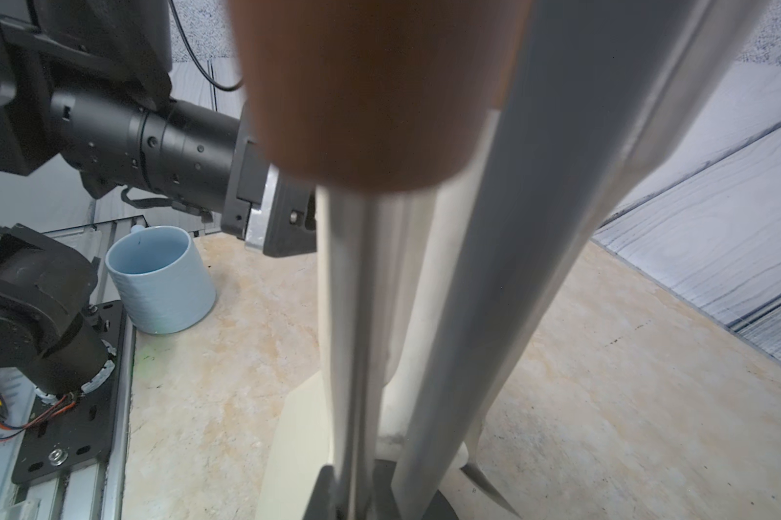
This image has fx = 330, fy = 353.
<question>Could you tell me how long the blue cup at [139, 261] is in the real world, in centimeters? Roughly is fine. Number only.</question>
<answer>13</answer>
<question>Can you tell how far the blue cup at [139, 261] is from the camera, in centimeters? Roughly is fine. Number only.</question>
<answer>40</answer>
